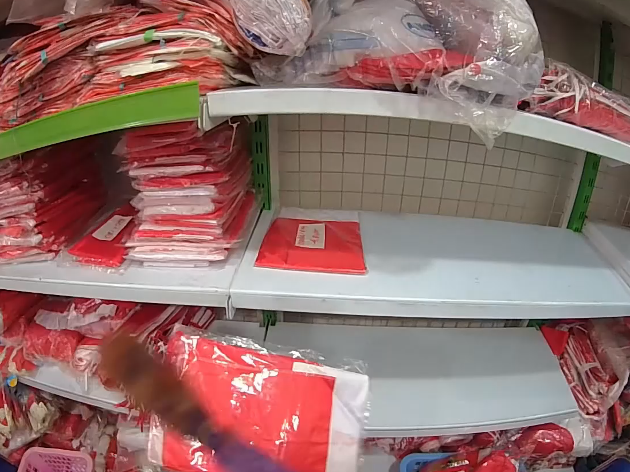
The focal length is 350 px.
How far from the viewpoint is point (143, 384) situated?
1.096 feet

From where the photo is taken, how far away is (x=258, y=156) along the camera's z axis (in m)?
0.78

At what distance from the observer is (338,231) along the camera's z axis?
712mm

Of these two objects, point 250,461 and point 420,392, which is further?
point 420,392

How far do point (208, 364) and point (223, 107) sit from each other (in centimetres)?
32.1

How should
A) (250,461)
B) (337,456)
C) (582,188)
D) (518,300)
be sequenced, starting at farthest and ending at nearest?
(582,188)
(518,300)
(337,456)
(250,461)

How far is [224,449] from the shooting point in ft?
1.16

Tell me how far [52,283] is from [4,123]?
1.096 feet

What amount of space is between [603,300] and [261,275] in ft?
2.21

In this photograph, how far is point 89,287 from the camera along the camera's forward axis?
55.0 centimetres

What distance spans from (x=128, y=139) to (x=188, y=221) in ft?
0.58

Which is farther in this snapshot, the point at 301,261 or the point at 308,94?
the point at 301,261

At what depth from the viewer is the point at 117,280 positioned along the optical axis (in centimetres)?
56.2

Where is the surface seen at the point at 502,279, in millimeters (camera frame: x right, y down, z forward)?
(356, 73, 596)

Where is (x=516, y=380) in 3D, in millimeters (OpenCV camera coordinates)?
(568, 380, 803)

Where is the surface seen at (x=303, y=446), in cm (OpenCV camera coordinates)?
(-1.1, 27.9, 40.9)

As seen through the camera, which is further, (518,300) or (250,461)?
(518,300)

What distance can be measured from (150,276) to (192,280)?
0.267 ft

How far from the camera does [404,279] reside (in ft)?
1.90

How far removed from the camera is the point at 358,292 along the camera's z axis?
1.787 ft

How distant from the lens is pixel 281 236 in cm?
67.6

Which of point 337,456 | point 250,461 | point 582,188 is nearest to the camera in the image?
point 250,461

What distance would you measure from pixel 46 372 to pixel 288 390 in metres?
0.82
